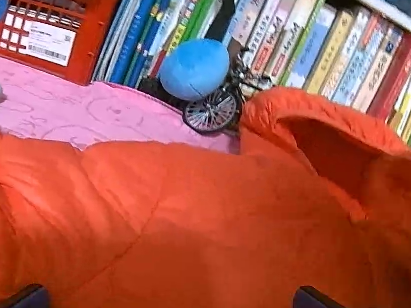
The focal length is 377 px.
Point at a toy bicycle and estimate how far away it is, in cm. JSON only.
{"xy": [220, 100], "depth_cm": 41.7}
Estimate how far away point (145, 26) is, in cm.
40.2
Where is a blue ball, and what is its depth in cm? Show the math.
Pixel: (195, 68)
Edge pixels: (176, 47), (214, 89)
Size in the image = sqrt((214 - 176)^2 + (89 - 47)^2) = 57 px
Physical size ≈ 6.1 cm
Distance = focal length * physical size / size in the image = 377 * 6.1 / 57 = 40.3 cm
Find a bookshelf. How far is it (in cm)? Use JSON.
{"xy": [326, 40], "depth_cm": 42.1}
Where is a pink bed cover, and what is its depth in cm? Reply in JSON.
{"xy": [54, 100], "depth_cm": 34.6}
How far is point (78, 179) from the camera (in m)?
0.19
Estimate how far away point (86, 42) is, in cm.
38.8
